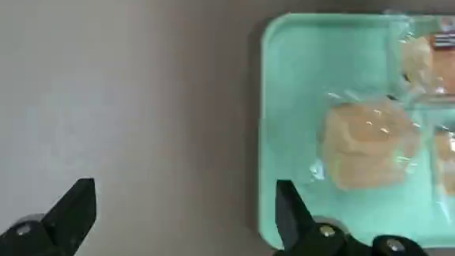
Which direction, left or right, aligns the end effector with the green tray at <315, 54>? Right for the green tray at <315, 54>.
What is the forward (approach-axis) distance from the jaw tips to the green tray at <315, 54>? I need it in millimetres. 196 millimetres more.
